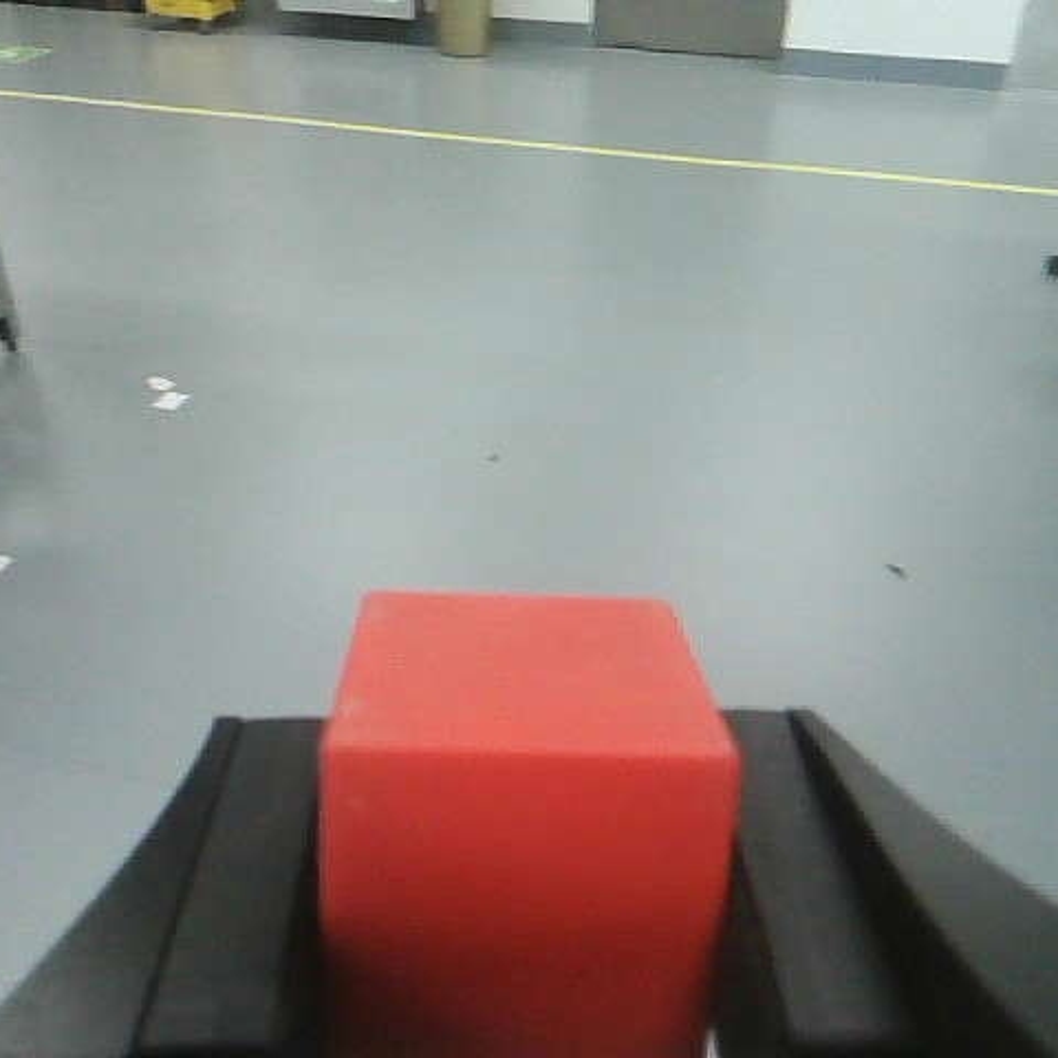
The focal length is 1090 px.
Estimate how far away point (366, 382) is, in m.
2.240
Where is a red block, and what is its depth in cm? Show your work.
Position in the image: (534, 770)
Opposite edges: (320, 823), (730, 833)
Apparent size = sqrt((730 - 320)**2 + (833 - 823)**2) = 410 px
Real size ~ 3.1 cm
Distance from the camera = focal length * real size / apparent size = 1090 * 3.1 / 410 = 8.2 cm
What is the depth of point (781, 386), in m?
2.259
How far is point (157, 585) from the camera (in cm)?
164.2
